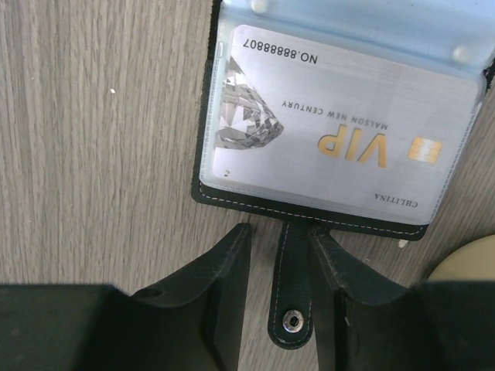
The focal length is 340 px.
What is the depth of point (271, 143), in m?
0.120
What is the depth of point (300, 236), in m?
0.144
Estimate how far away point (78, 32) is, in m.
0.117
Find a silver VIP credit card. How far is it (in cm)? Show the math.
Pixel: (339, 125)
Edges: (210, 101), (457, 158)
Size in the image = sqrt((457 - 210)**2 + (158 - 101)**2) = 253 px
Actual size ~ 9.2 cm
Distance = focal length * actual size / size in the image = 340 * 9.2 / 253 = 12.4 cm
